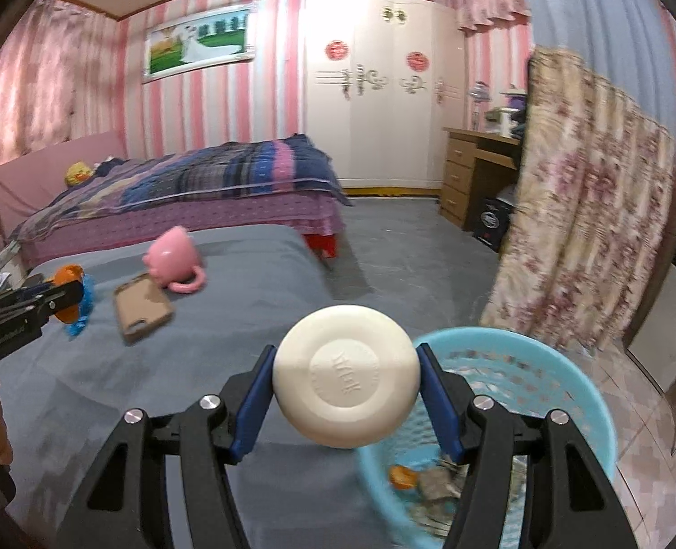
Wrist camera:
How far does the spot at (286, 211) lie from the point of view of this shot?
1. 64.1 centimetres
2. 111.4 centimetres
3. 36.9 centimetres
2. 111.4 centimetres
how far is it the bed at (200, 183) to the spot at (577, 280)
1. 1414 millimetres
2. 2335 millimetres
1. 1414 millimetres
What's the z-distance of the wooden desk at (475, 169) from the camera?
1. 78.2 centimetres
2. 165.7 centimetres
2. 165.7 centimetres
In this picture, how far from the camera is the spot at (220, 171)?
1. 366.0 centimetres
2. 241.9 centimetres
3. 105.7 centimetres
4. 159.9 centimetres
3. 105.7 centimetres
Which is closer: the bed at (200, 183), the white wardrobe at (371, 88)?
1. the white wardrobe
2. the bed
2. the bed
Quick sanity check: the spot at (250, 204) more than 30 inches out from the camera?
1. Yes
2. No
1. Yes
